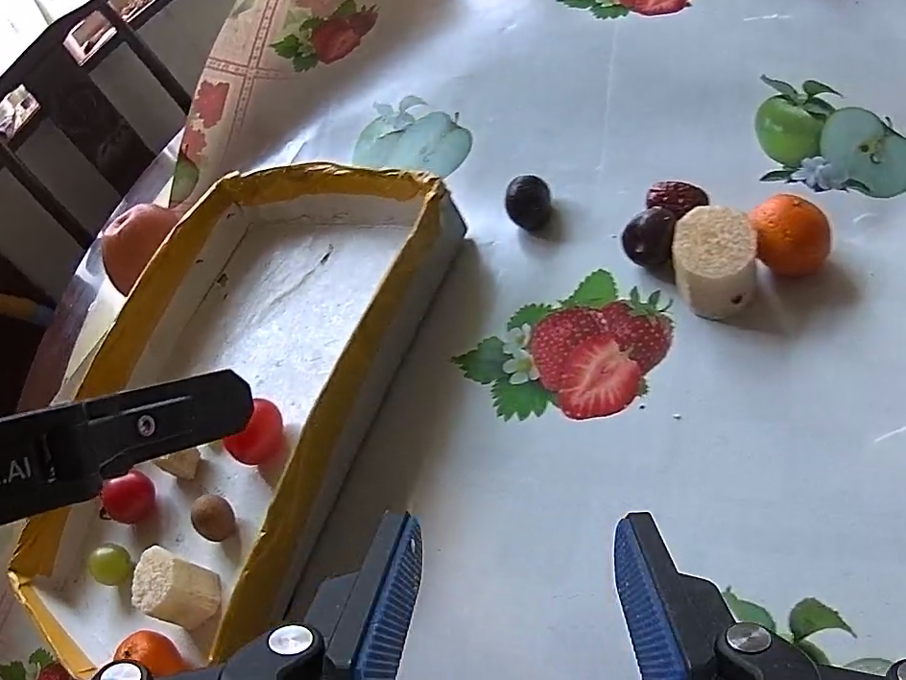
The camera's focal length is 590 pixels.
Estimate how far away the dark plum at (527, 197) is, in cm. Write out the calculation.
Actual size ≈ 3.0 cm
Opposite edges: (523, 174), (534, 233)
Size in pixels = sqrt((534 - 523)^2 + (233 - 174)^2) = 60 px
Distance from the camera = focal length * actual size / size in pixels = 590 * 3.0 / 60 = 29.5 cm
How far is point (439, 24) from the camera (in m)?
0.382
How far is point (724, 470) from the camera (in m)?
0.201
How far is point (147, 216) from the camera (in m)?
0.357
